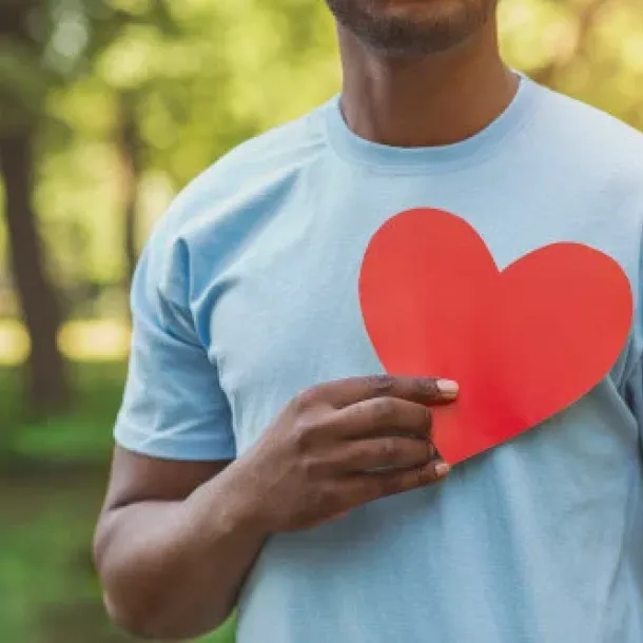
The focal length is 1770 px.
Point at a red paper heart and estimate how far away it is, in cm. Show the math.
Pixel: (490, 325)
Edge pixels: (359, 280), (612, 365)
Size in the image = √((612 − 359)² + (365 − 280)²) = 267 px
Real size ≈ 19.5 cm
Depth = focal length × real size / size in the image = 1770 × 19.5 / 267 = 129.3 cm
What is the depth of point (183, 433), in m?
1.47
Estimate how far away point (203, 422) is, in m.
1.47
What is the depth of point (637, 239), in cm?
127.9
